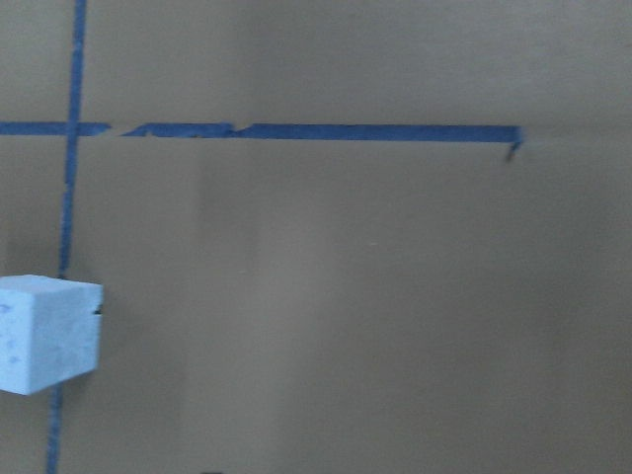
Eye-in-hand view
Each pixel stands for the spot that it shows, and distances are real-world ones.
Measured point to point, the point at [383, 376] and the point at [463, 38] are 21.4 cm apart.
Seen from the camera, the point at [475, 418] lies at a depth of 27.0 cm.
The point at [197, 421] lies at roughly 30.9 cm from the camera.
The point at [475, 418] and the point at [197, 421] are 18.0 cm apart.
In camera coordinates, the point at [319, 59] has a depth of 29.9 cm.
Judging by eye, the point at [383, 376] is 28.3 cm from the camera.
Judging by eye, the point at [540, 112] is 26.8 cm from the camera.
